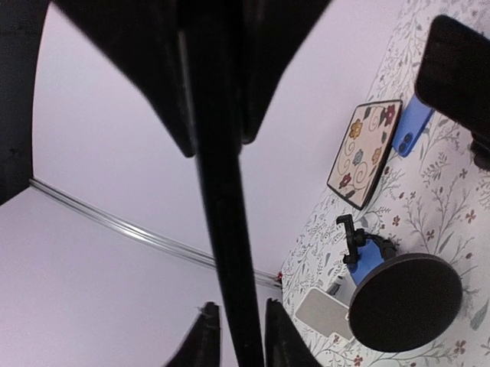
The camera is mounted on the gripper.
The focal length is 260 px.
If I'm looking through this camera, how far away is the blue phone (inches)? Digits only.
13.4

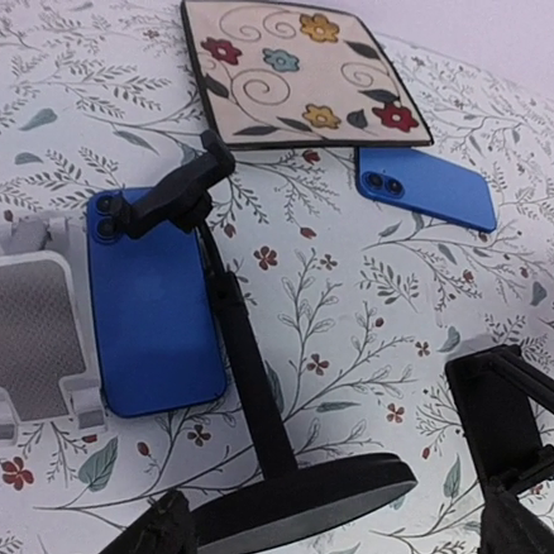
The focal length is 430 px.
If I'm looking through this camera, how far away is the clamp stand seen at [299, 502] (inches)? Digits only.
5.3

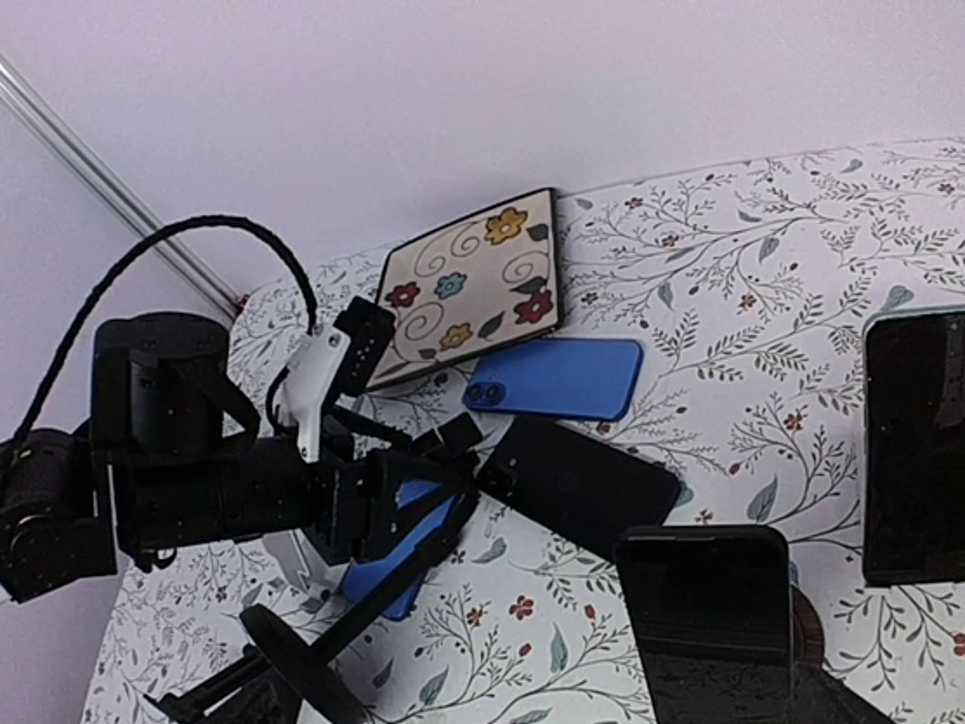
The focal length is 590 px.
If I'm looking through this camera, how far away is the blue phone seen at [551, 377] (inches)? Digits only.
18.4

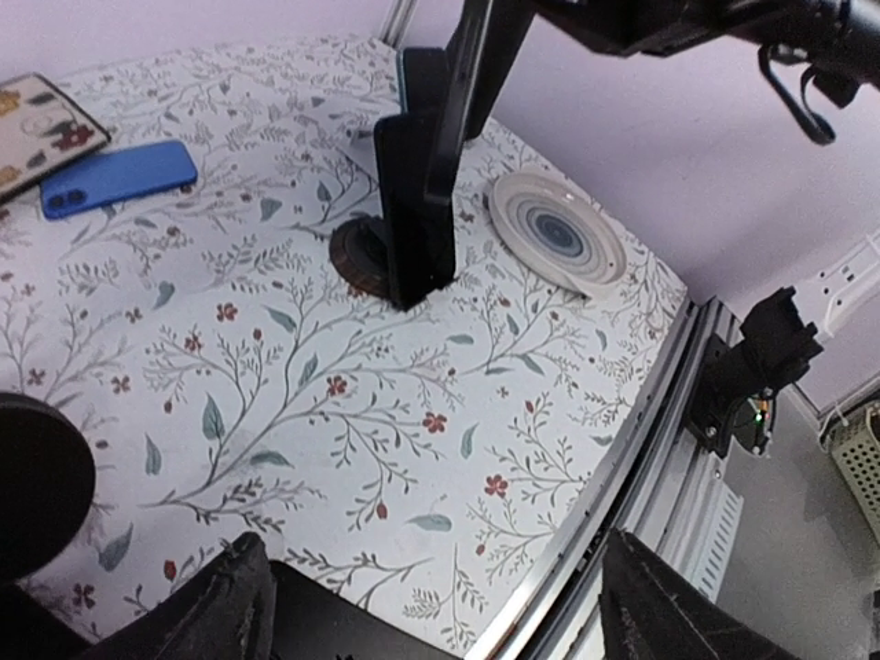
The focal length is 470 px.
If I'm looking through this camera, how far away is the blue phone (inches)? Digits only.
12.8

